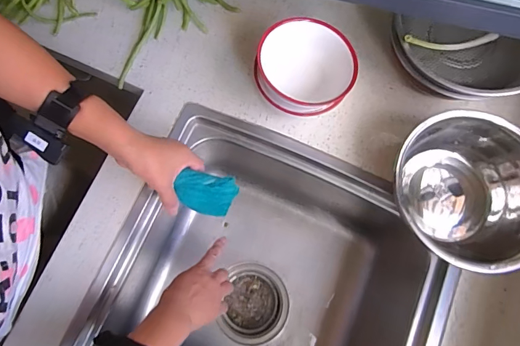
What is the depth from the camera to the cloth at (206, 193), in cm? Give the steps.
Edges: (173, 183), (237, 196)
Real size parallel to the image plane ≈ 8.7 cm
Apparent size = √((237 - 173)² + (196 - 183)²) = 65 px
Focal length ≈ 390 px
Distance = focal length × real size / apparent size = 390 × 8.7 / 65 = 52.2 cm
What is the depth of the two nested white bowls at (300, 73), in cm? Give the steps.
Edges: (254, 67), (358, 67)
Real size parallel to the image plane ≈ 14.8 cm
Apparent size = 358 - 254 = 104 px
Distance = focal length × real size / apparent size = 390 × 14.8 / 104 = 55.5 cm
